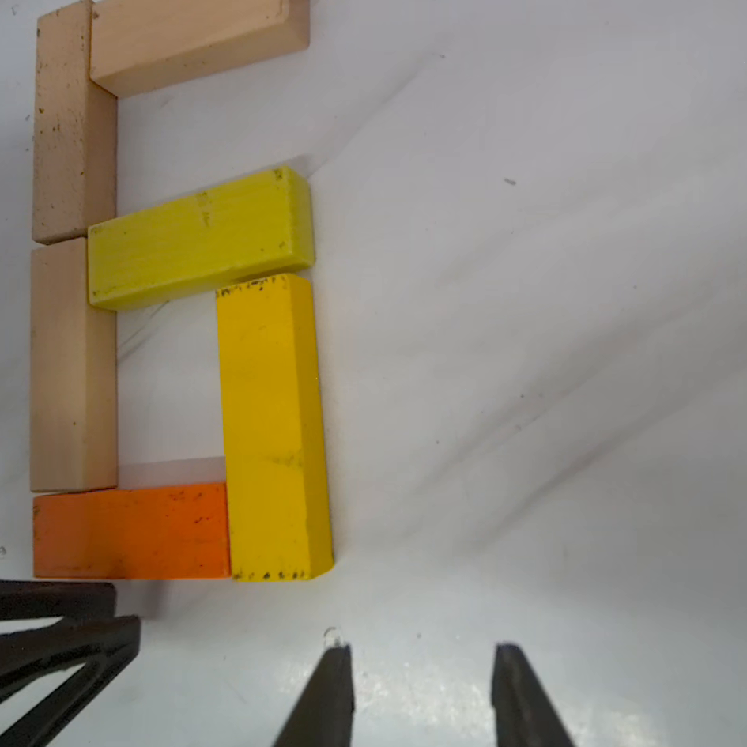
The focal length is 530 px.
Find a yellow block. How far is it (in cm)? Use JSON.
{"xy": [269, 353], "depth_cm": 17.2}
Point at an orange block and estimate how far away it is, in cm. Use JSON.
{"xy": [158, 531], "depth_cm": 18.3}
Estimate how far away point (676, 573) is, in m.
0.141
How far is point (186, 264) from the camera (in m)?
0.185
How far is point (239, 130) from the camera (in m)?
0.198
